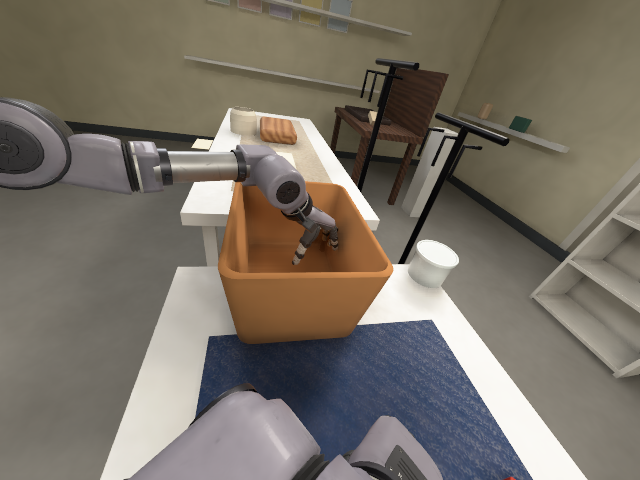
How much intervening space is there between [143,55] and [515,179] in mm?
4374

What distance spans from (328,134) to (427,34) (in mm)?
1675

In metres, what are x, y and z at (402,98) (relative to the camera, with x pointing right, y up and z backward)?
(0.875, 1.500, -2.643)

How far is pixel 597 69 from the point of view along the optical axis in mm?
2175

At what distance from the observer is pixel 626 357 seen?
1503 millimetres

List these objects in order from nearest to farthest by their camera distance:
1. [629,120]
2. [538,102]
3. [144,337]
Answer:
1. [144,337]
2. [629,120]
3. [538,102]

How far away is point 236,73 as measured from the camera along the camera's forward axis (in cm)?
298.0

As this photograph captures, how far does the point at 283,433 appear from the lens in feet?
0.395

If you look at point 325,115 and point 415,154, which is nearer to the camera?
point 325,115

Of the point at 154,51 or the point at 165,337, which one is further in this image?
the point at 154,51

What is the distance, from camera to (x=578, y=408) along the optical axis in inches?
48.95

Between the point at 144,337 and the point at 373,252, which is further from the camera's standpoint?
the point at 144,337

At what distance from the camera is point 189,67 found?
2863 millimetres

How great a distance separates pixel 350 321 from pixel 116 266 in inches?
63.58

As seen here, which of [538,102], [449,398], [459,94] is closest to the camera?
[449,398]

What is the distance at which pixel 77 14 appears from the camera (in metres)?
2.456

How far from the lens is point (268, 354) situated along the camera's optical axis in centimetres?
46.8

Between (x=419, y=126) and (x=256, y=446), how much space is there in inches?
106.75

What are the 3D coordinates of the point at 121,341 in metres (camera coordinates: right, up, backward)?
(-0.909, -0.465, -1.142)

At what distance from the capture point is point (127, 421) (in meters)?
0.360

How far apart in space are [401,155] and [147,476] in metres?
4.424

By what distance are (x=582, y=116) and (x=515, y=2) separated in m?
1.735

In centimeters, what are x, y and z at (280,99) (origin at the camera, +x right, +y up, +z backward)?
(-51.2, 182.2, -323.2)
